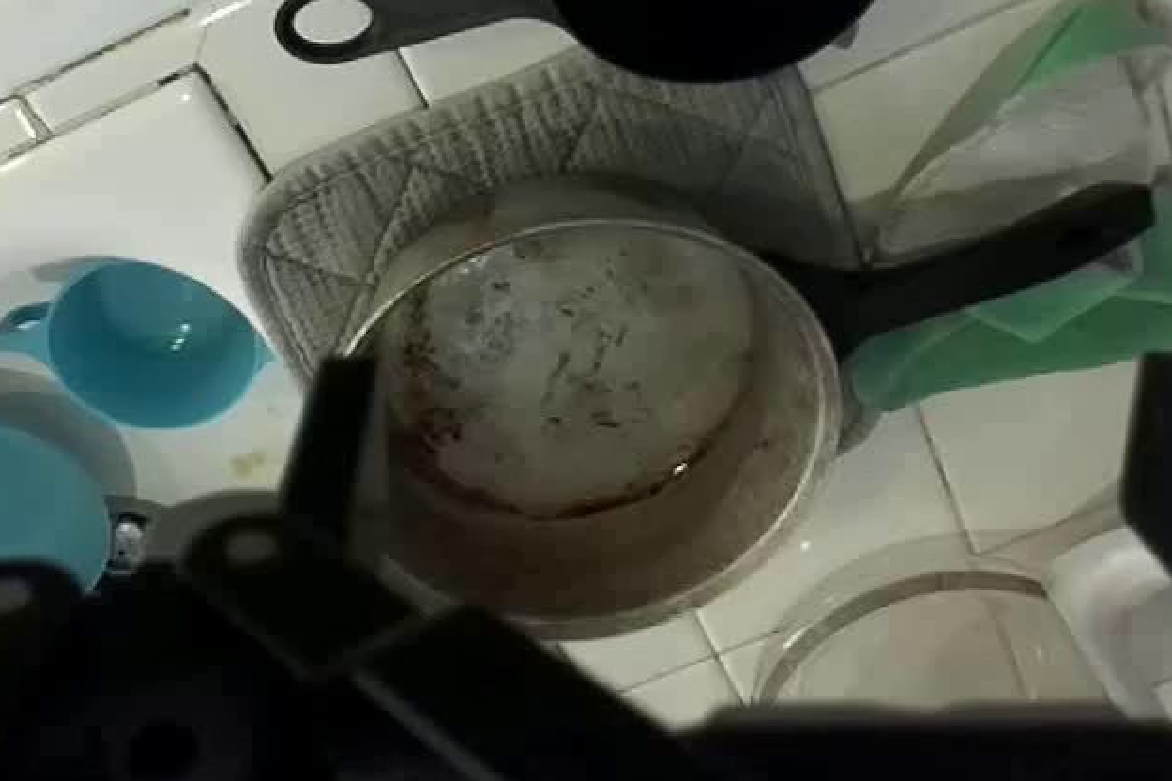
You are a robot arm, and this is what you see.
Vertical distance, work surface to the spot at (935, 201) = 1.6 centimetres.
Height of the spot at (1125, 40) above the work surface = 1.9 centimetres.
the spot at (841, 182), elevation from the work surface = 0.0 centimetres.
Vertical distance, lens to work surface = 41.3 centimetres.
